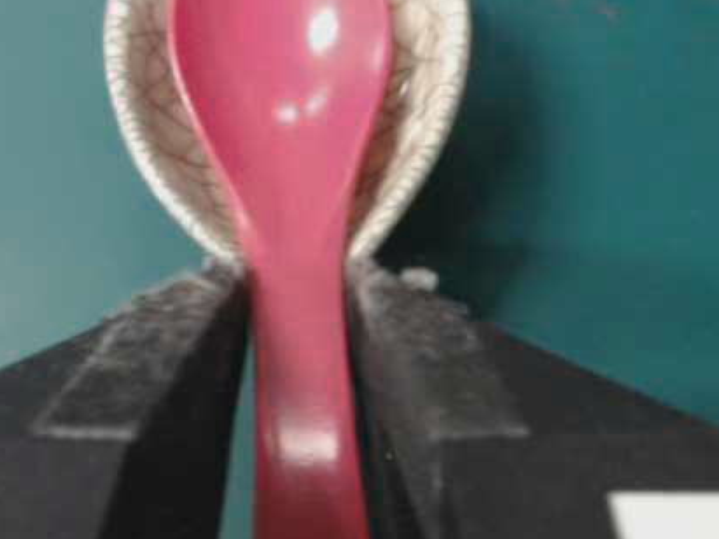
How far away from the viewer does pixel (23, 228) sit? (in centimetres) ~20.8 cm.
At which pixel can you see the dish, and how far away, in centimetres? (142, 62), 19.7 cm
